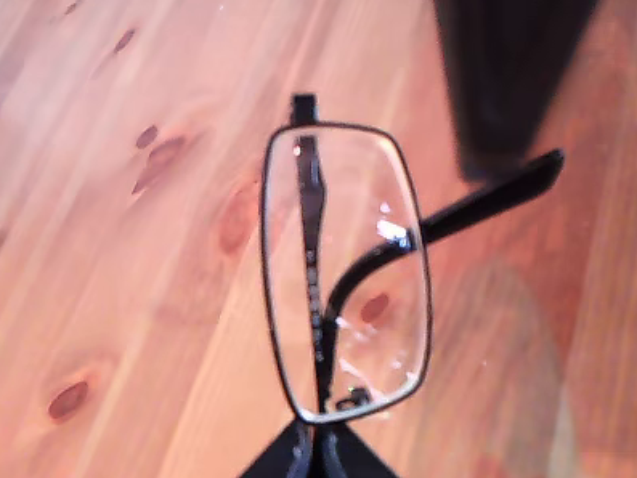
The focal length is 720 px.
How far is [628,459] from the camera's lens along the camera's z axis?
190mm

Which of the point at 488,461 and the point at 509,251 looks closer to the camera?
the point at 488,461

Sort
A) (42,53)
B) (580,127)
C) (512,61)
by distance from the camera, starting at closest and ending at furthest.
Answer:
(512,61), (580,127), (42,53)

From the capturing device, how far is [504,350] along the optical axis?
0.22 metres

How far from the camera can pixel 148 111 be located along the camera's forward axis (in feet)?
1.34

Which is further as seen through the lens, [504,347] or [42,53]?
[42,53]

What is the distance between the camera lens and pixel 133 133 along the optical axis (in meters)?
0.41

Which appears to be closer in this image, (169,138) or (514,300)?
(514,300)

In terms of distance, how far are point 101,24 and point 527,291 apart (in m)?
0.38

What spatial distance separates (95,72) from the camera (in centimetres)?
46.9

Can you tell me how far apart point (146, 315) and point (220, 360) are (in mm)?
54

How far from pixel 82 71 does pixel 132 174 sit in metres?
0.13

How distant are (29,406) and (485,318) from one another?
0.22 m

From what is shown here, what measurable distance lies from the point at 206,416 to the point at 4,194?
252 mm

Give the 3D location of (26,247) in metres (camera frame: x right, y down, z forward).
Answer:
(-0.164, 0.005, 0.402)

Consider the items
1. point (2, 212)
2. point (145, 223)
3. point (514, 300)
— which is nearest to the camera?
point (514, 300)

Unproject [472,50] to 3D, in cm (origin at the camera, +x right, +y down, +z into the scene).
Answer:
(2.3, -2.8, 11.3)

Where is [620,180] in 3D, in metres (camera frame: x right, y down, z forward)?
(0.095, -0.018, 0.235)

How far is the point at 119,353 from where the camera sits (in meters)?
0.32

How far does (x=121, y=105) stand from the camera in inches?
16.90

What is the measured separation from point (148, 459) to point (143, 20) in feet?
0.99

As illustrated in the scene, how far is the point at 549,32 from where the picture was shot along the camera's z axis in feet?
0.37

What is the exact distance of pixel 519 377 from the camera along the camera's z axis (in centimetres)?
21.7
